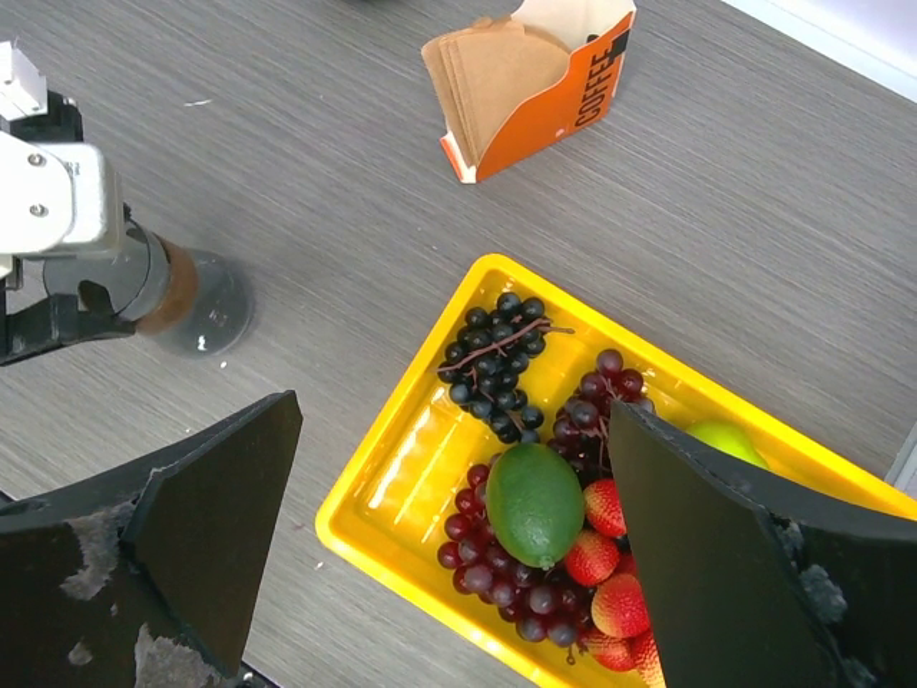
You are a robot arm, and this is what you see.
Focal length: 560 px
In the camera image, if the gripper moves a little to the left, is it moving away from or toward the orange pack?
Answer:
away from
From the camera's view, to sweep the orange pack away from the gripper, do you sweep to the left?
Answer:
no
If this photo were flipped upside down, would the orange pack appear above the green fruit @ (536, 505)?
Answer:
no
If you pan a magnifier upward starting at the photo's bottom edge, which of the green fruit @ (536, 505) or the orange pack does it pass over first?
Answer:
the green fruit
